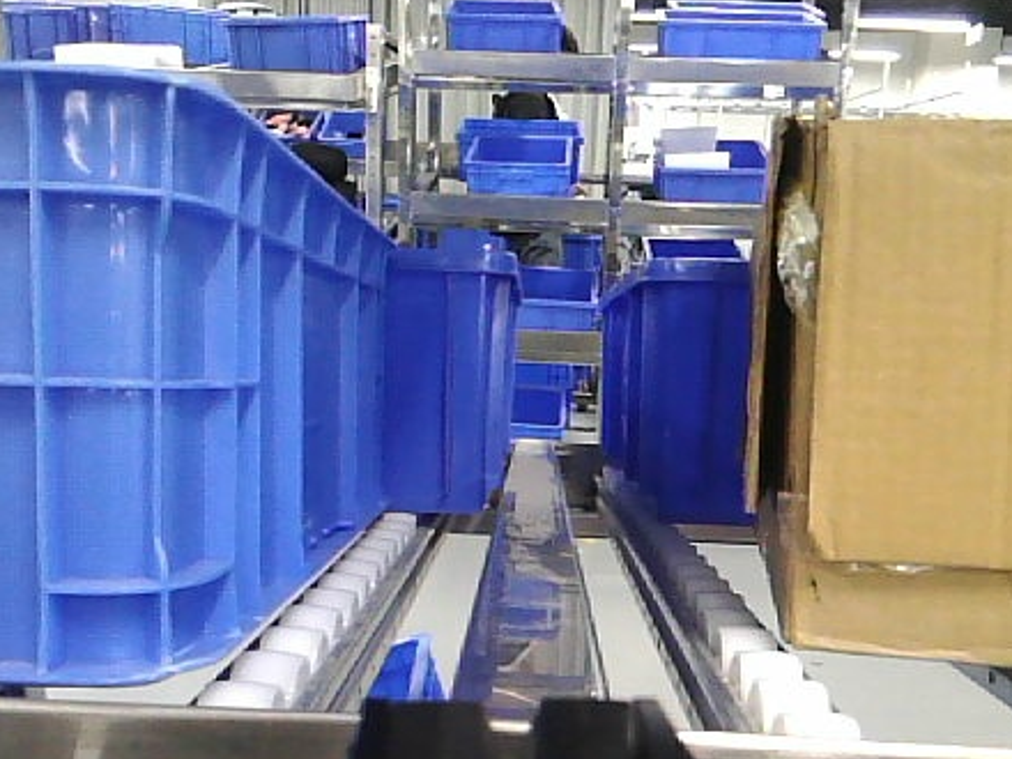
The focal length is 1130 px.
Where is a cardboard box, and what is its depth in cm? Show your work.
Location: (999, 401)
Edge pixels: (998, 123), (998, 663)
Size in the image = 663 - 123 = 540 px
Real size ~ 19.2 cm
Distance = focal length * real size / size in the image = 1130 * 19.2 / 540 = 40.2 cm
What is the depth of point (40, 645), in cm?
30.8
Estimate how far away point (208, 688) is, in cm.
34.5
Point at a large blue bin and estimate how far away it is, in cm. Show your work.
Location: (54, 474)
Edge pixels: (81, 70), (81, 681)
Size in the image = 681 - 70 = 611 px
Real size ~ 16.0 cm
Distance = focal length * real size / size in the image = 1130 * 16.0 / 611 = 29.6 cm
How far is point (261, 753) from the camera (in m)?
0.239
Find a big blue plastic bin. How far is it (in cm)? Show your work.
Location: (677, 320)
Edge pixels: (677, 261), (677, 520)
Size in the image = 520 - 261 = 259 px
Real size ~ 17.0 cm
Distance = focal length * real size / size in the image = 1130 * 17.0 / 259 = 74.2 cm
